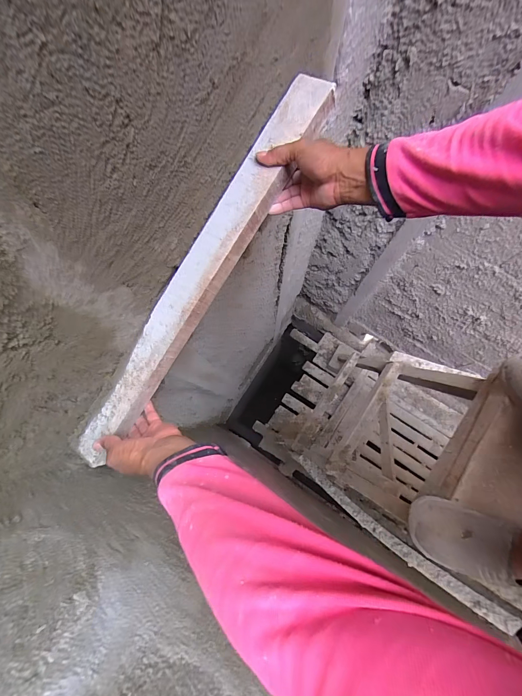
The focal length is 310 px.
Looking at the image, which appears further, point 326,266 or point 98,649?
point 326,266

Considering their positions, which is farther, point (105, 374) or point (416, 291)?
point (416, 291)

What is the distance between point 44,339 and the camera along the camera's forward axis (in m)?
0.309

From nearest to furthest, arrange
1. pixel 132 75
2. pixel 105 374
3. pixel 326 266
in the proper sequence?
1. pixel 132 75
2. pixel 105 374
3. pixel 326 266

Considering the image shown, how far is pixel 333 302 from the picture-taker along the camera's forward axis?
1.870 m

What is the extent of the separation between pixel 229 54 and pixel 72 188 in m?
0.211

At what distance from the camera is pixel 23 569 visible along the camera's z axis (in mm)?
293

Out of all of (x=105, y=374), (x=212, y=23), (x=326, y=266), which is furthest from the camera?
(x=326, y=266)

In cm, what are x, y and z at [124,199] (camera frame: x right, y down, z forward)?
(-13.1, -14.2, 29.2)

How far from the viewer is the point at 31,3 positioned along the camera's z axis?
0.163 metres

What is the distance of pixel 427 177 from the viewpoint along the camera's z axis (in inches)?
12.39

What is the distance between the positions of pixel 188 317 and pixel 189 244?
0.103m

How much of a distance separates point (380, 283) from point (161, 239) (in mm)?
1271

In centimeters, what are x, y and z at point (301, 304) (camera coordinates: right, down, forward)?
(27.9, -30.4, 212.7)

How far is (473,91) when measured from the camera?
0.669 metres

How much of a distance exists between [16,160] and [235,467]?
295 mm

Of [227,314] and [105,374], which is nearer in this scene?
[105,374]

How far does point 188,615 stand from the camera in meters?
0.372

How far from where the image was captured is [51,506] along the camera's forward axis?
15.26 inches

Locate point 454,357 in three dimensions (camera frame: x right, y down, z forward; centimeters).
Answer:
(101.1, 4.7, 159.7)

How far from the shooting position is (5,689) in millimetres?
210

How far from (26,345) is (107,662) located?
0.294 meters

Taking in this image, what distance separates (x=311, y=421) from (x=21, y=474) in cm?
120.3
